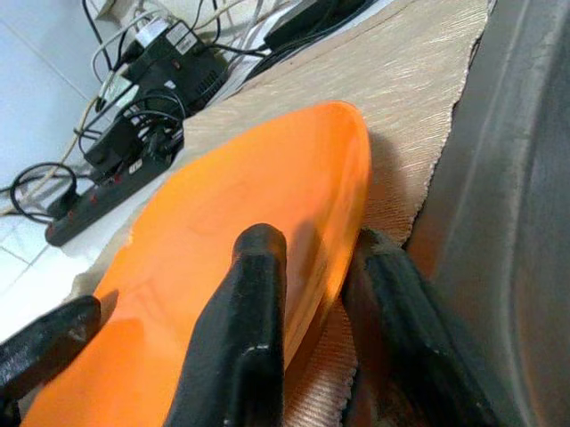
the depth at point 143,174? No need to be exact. About 45 centimetres from the camera.
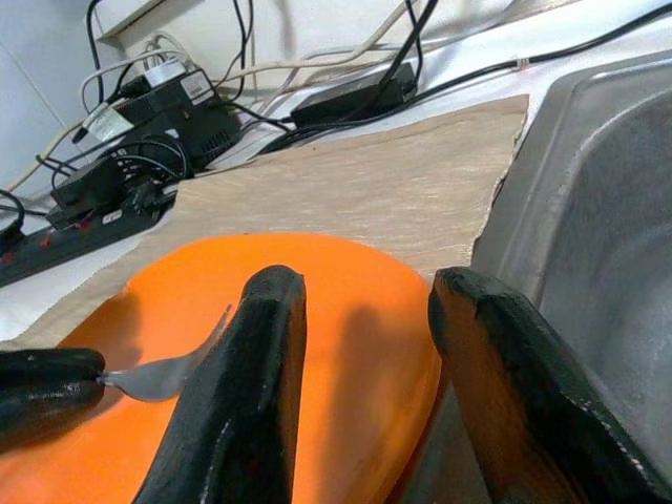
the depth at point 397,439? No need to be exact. About 11 centimetres from the camera.
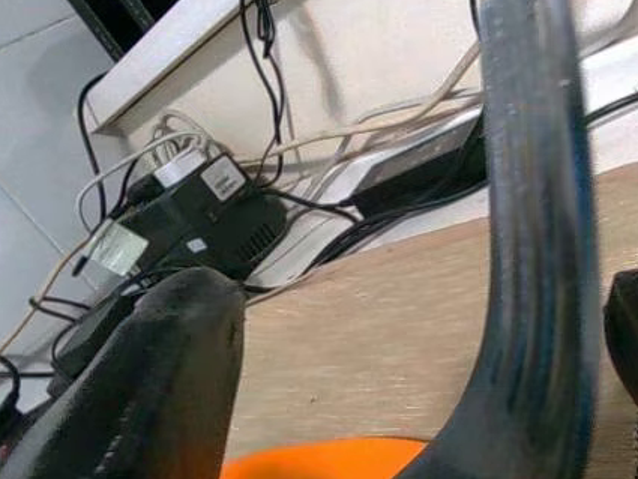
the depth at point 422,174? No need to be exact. About 45 centimetres from the camera.
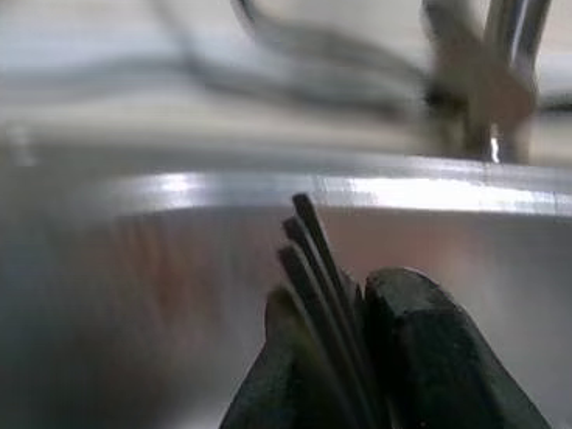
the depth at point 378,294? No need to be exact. About 8 centimetres from the camera.
